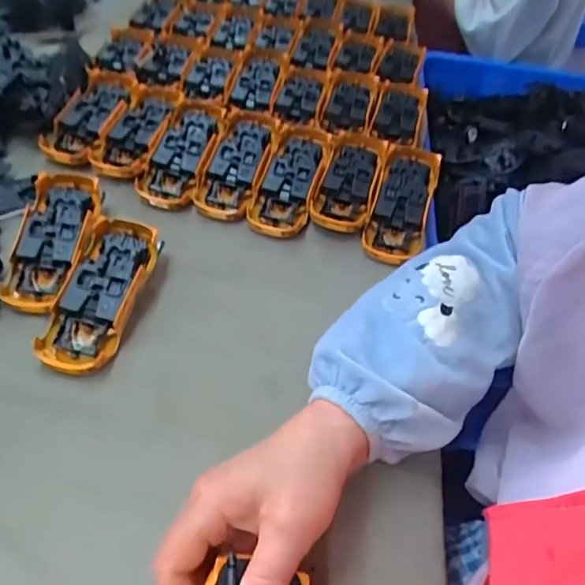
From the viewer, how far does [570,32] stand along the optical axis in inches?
33.96

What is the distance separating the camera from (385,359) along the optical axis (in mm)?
326

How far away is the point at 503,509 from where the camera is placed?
294mm

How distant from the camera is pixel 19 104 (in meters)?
0.546

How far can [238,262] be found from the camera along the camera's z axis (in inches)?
19.21

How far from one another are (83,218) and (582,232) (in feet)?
1.220

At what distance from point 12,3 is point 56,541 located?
73.5 cm

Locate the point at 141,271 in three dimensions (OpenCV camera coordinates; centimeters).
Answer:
(-11.6, -1.6, 43.1)

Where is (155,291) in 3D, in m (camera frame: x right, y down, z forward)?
(-0.112, -0.001, 0.461)

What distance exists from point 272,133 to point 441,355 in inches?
12.64

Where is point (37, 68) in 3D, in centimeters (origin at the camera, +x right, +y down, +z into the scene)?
(-28.1, -24.6, 61.9)

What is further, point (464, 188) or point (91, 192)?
point (464, 188)

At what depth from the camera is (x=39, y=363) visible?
39.9 cm

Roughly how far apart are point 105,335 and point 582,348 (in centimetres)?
31.5

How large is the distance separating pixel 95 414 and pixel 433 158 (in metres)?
0.374

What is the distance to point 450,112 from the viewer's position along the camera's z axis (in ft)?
2.218

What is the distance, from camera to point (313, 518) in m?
0.274

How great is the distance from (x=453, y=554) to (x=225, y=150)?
1.355ft

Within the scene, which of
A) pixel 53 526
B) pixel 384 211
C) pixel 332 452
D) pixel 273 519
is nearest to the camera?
pixel 273 519

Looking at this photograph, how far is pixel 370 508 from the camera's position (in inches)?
13.28

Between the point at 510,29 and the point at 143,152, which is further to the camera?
the point at 510,29

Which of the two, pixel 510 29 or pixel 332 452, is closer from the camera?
pixel 332 452

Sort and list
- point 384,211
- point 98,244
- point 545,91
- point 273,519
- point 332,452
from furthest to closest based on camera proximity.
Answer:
point 545,91
point 384,211
point 98,244
point 332,452
point 273,519
